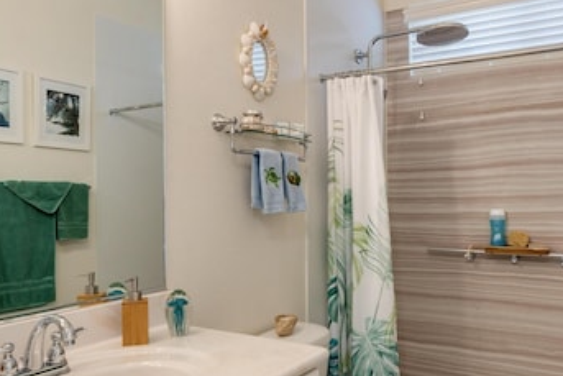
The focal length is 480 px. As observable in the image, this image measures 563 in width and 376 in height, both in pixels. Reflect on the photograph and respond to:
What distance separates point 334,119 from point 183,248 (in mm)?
964

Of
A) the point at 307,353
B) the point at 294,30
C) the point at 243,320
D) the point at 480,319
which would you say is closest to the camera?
the point at 307,353

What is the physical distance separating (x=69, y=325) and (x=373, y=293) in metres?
1.25

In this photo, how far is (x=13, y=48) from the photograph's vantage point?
48.2 inches

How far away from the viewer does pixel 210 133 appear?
1.69 metres

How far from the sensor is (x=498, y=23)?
255cm

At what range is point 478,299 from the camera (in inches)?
98.6

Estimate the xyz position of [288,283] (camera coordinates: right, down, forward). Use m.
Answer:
(0.04, 0.41, 2.01)

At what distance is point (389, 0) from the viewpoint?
114 inches

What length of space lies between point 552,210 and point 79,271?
2165mm

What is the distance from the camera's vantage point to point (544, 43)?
2.42 meters

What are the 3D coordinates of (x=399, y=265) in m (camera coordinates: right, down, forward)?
(0.72, 0.47, 2.78)

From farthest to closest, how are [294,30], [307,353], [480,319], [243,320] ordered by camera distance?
[480,319] > [294,30] > [243,320] > [307,353]

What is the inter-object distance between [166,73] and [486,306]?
2017 mm

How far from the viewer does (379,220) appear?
2.06m

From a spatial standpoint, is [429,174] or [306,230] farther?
[429,174]

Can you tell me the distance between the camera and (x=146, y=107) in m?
1.51

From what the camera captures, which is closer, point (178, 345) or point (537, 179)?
point (178, 345)

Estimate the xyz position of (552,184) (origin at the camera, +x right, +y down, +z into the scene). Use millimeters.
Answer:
(1392, -15, 2303)

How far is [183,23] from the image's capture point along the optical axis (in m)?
1.63

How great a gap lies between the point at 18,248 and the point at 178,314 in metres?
0.44

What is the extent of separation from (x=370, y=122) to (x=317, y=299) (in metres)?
0.84

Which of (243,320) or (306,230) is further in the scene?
(306,230)
